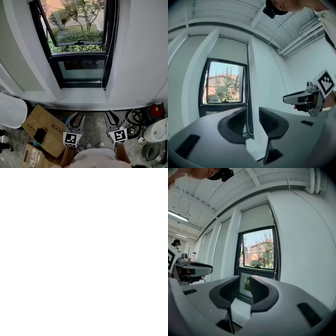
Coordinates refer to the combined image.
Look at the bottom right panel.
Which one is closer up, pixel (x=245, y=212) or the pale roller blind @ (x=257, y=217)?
pale roller blind @ (x=257, y=217)

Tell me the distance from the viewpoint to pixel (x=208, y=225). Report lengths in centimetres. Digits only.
172.0

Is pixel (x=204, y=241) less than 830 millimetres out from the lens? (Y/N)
N

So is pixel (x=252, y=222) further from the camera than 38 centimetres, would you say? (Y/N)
Y

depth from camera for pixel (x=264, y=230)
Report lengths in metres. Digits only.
0.965

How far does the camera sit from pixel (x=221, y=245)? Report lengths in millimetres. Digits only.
1186

